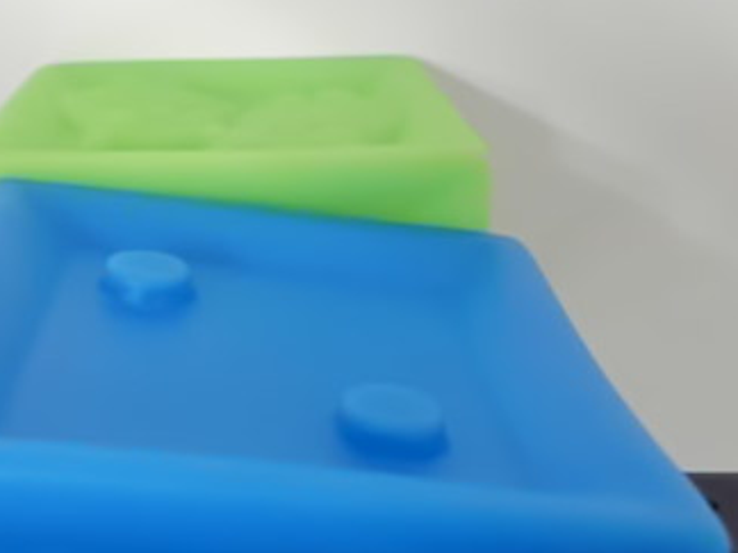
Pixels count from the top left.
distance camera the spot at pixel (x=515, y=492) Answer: Depth: 7.4 cm.
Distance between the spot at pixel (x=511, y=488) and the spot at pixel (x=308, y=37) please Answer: Estimated: 9.7 cm.
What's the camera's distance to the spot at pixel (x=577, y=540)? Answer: The spot at pixel (x=577, y=540) sits about 7.3 cm away.
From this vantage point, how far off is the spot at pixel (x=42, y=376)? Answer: About 7.9 cm from the camera.
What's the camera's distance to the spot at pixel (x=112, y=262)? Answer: Maybe 9.2 cm.
